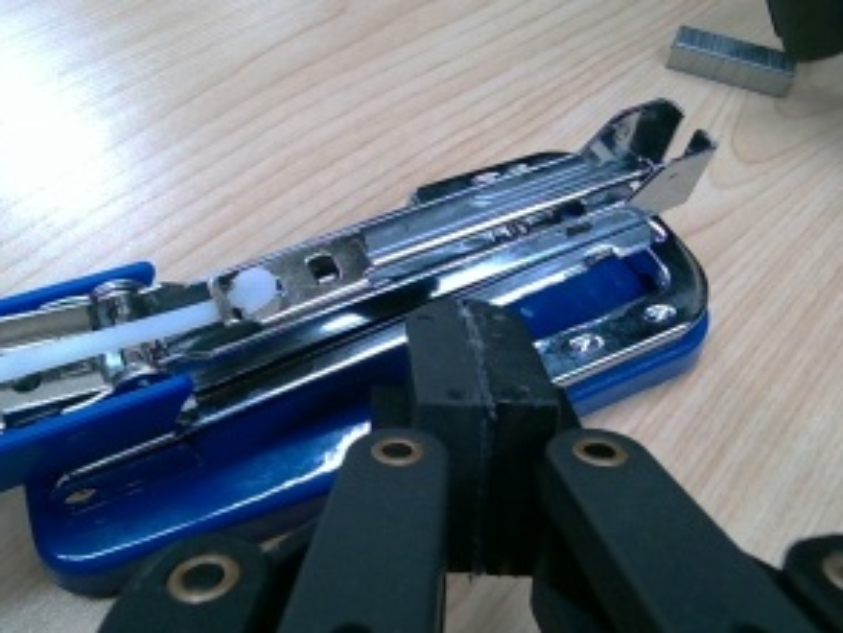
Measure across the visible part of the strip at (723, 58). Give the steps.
Actual size ≈ 3.7 cm
Opposite edges: (671, 45), (793, 77)
Size in pixels = √((793 - 671)² + (77 - 45)²) = 126 px
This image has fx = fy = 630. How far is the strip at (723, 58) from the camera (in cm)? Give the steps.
Distance from the camera = focal length · actual size / size in pixels = 630 · 3.7 / 126 = 18.5 cm
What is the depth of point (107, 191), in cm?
15.3
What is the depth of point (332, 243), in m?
0.103
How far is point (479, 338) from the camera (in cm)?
8.2
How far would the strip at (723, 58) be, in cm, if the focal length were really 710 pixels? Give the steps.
Distance from the camera = focal length · actual size / size in pixels = 710 · 3.7 / 126 = 20.8 cm
